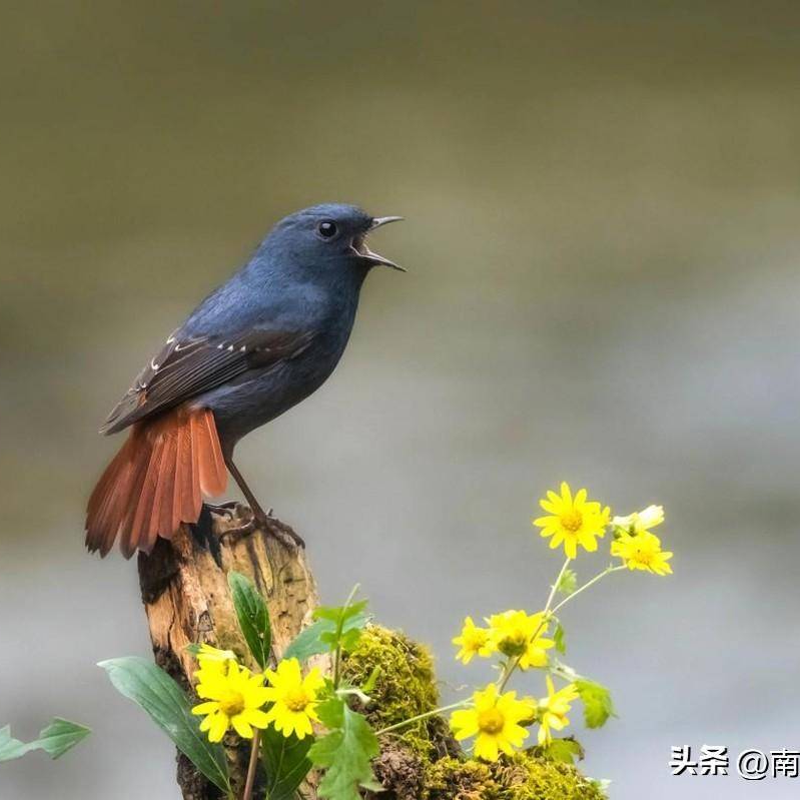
<question>Guess the length of the bird at (231,376).
1: 74 mm
2: 232 mm
3: 131 mm
4: 42 mm</question>
<answer>3</answer>
<question>Give me the range from the camera to the bird at (231,376).
1: 1092 mm
2: 646 mm</question>
<answer>2</answer>
<question>i need the depth for the weathered wood stump at (379,654)
1: 982 mm
2: 607 mm
3: 375 mm</question>
<answer>2</answer>
